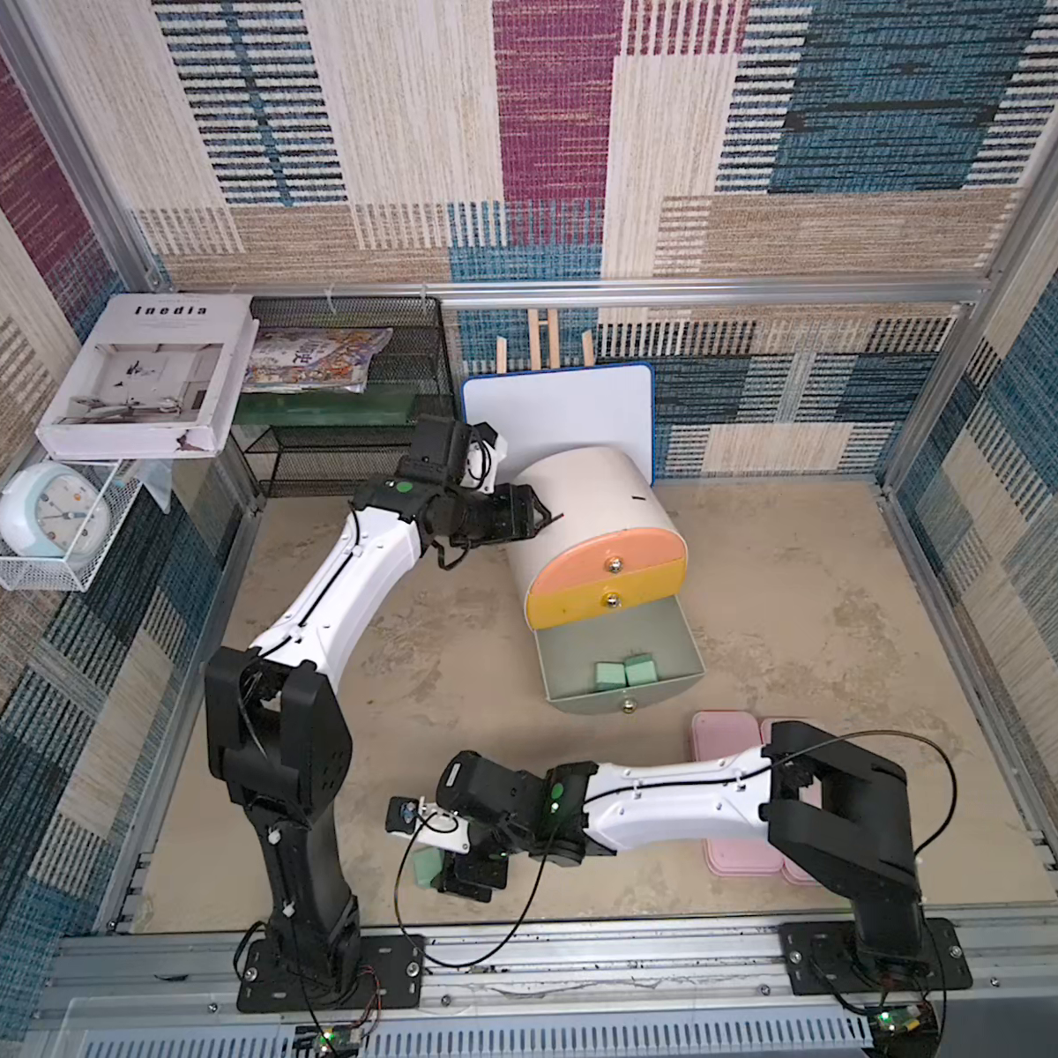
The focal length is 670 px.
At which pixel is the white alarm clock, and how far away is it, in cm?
(46, 509), 65.8 cm
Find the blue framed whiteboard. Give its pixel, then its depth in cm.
(611, 407), 106.9 cm
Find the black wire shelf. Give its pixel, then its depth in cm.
(338, 391), 82.9 cm
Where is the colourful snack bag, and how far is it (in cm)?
(322, 359), 85.5 cm
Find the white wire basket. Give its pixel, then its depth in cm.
(58, 520), 66.6 cm
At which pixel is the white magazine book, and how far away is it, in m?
(156, 376), 0.764 m
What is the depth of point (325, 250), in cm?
91.5
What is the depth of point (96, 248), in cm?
86.2
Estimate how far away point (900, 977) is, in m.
0.642
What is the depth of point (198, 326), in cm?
83.2
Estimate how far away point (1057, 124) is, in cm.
81.1
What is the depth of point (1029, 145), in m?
0.831
